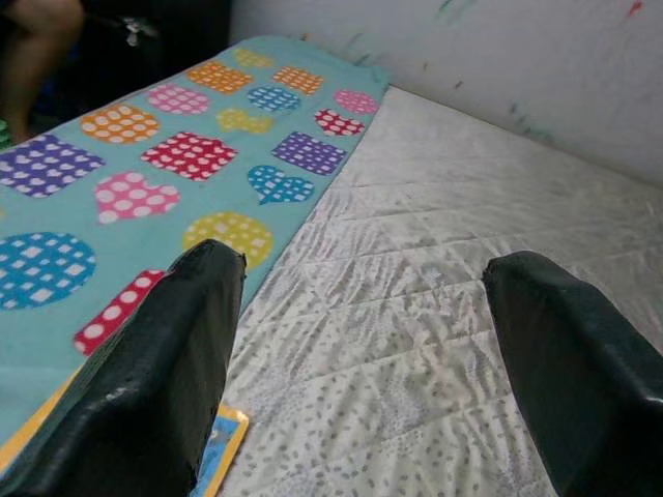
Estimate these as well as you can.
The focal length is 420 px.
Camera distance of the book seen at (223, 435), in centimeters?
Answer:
It's 40.7 cm away.
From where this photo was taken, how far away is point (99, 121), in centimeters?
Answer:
Depth: 74.9 cm.
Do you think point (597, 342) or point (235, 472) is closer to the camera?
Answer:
The closer one is point (597, 342).
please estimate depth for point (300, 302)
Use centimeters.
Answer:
About 56.4 cm.
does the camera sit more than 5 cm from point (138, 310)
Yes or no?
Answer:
Yes
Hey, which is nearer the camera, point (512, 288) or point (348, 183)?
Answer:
Looks like point (512, 288).
